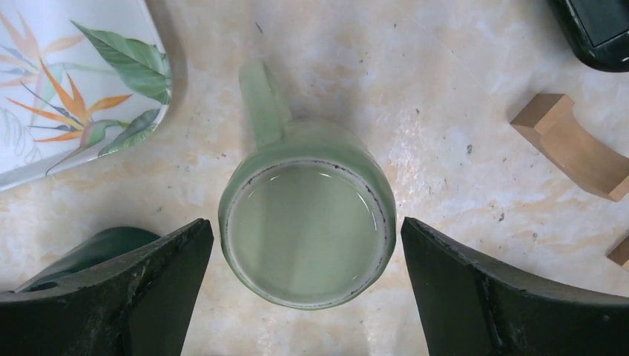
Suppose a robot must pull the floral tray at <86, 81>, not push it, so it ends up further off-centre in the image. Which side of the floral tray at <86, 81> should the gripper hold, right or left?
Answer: Left
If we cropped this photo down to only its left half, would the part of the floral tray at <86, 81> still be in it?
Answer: Yes
